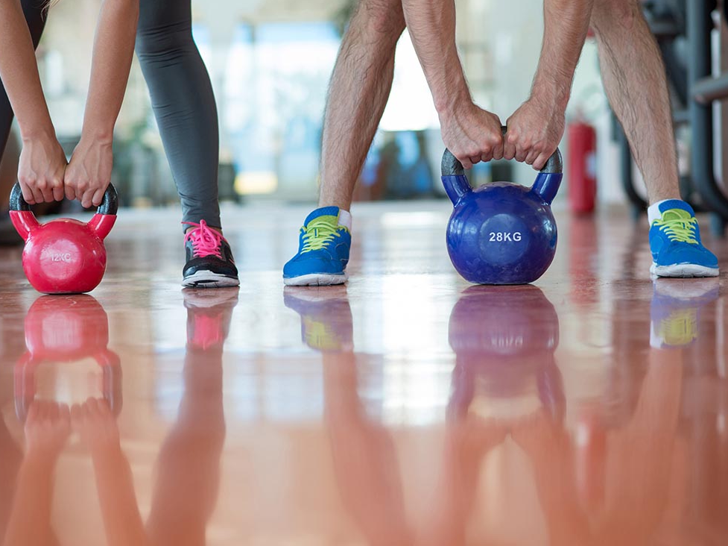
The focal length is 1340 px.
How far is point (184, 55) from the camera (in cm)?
254.7
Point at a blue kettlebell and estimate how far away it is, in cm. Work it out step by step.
Position in the image: (501, 225)
Opposite edges: (445, 150), (524, 282)
Size in the image = √((524 − 445)² + (282 − 150)²) = 154 px
True size ≈ 26.9 cm
Distance from the camera = focal length × true size ÷ size in the image = 1340 × 26.9 ÷ 154 = 234.1 cm
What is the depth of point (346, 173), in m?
2.555
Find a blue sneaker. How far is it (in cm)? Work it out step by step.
Position in the image: (679, 244)
Opposite edges: (661, 203), (694, 276)
Size in the image = √((694 − 661)² + (276 − 203)²) = 80 px
True size ≈ 14.6 cm
Distance from the camera = focal length × true size ÷ size in the image = 1340 × 14.6 ÷ 80 = 244.6 cm
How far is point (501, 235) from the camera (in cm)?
231.0
